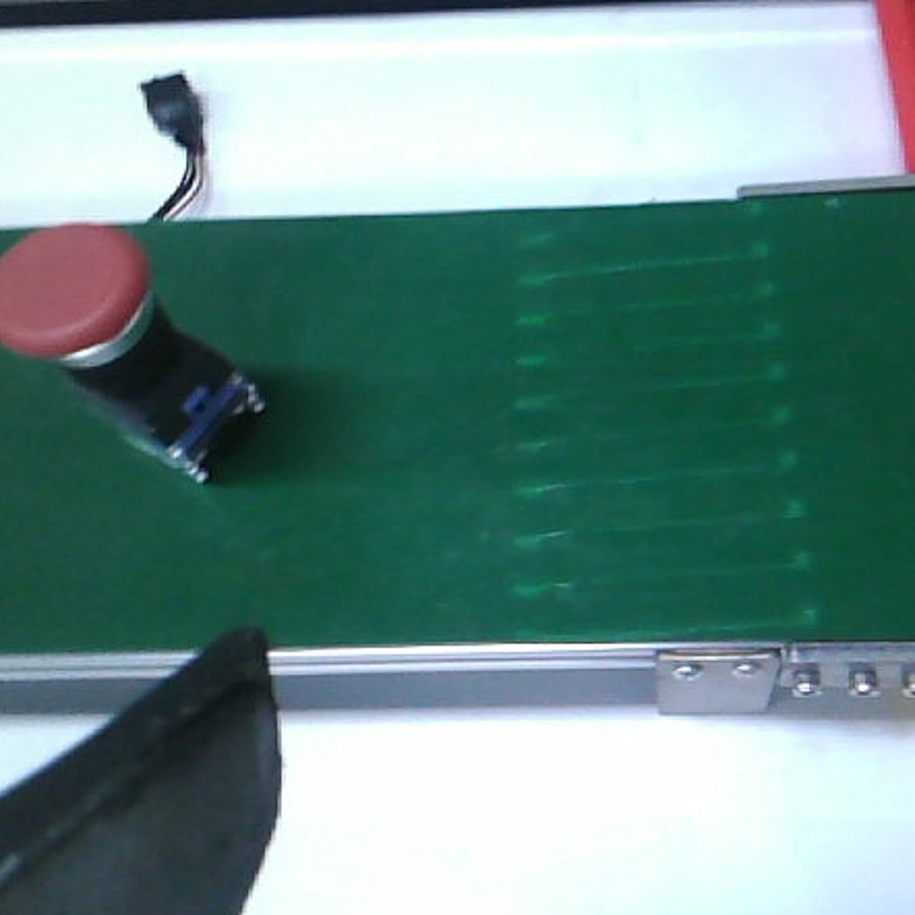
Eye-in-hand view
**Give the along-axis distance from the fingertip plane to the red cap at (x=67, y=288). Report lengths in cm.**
About 13.3 centimeters

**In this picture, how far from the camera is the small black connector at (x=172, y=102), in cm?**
About 44.5 centimeters

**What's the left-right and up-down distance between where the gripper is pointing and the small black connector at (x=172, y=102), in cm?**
Left: 18.9 centimeters, then up: 4.3 centimeters

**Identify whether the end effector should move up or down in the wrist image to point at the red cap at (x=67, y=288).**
Up

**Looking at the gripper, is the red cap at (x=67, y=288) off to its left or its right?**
Left

